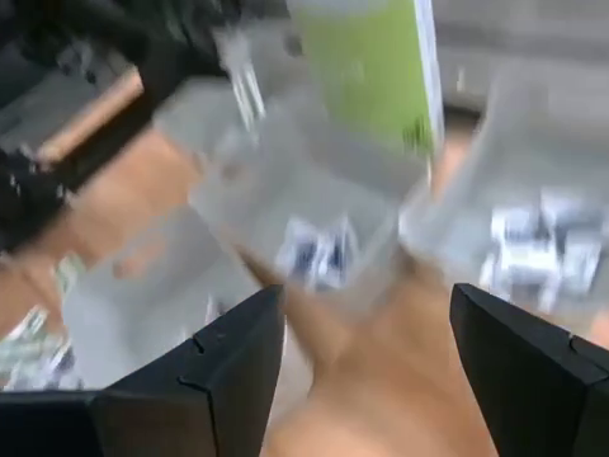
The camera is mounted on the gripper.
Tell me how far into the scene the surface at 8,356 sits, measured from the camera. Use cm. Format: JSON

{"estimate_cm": 45.5}

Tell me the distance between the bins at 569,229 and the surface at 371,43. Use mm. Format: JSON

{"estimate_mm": 207}

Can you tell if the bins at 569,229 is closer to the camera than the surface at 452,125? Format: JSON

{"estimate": true}

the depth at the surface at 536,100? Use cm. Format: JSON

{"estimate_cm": 33.6}

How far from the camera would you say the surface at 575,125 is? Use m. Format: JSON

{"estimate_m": 0.331}

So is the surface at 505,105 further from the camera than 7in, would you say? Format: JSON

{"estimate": true}

